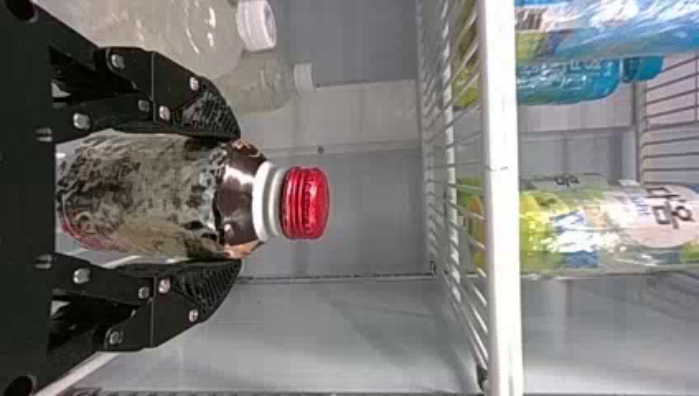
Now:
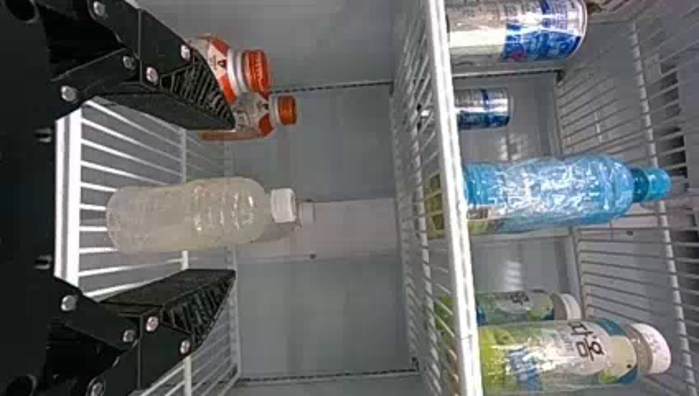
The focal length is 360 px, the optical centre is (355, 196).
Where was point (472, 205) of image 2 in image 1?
[519, 8]
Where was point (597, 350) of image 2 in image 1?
[684, 216]
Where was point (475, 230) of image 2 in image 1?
[521, 48]
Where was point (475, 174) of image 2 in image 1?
out of view
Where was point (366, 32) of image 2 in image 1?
out of view
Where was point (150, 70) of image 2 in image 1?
moved
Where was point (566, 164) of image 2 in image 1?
out of view
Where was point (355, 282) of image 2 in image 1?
[367, 179]
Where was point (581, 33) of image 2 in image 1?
out of view
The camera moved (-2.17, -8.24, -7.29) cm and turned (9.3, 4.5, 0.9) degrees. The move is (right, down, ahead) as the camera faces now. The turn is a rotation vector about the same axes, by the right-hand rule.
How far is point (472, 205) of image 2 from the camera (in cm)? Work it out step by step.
In image 1: (519, 8)
Lens distortion: small
Without the rotation = (519, 8) rotated by (-9.3, -4.5, -0.9) degrees = (474, 79)
Parallax in y = 79 - 205 = -126 px
Pixels from centre = 79 - 196 = -117 px
Depth = (focal length * move down - pixels from centre * move ahead) / parallax = (360 * (-8.24) - (-117) * (-7.29)) / (-126) = (-2966.4 - 852.93) / (-126) = -3819.33 / (-126) = 30.3 cm
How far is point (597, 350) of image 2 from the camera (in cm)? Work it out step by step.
In image 1: (684, 216)
Lens distortion: small
Without the rotation = (684, 216) rotated by (-9.3, -4.5, -0.9) degrees = (642, 268)
Parallax in y = 268 - 350 = -82 px
Pixels from centre = 268 - 196 = 72 px
Depth = (focal length * move down - pixels from centre * move ahead) / parallax = (360 * (-8.24) - 72 * (-7.29)) / (-82) = (-2966.4 - (-524.88)) / (-82) = -2441.52 / (-82) = 29.8 cm
